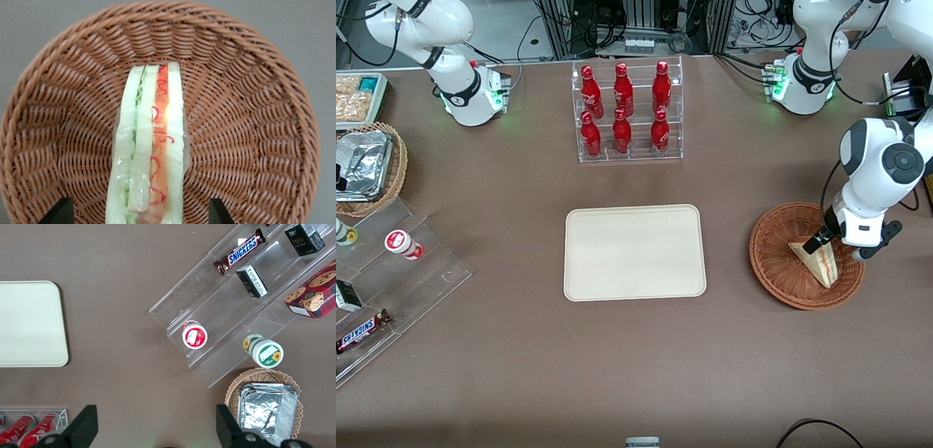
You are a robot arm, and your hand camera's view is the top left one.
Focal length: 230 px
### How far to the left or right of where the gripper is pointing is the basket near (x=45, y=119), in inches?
3.9 left

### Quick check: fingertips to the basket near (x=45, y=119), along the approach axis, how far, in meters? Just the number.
0.069

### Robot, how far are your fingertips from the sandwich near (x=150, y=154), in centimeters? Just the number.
3.6

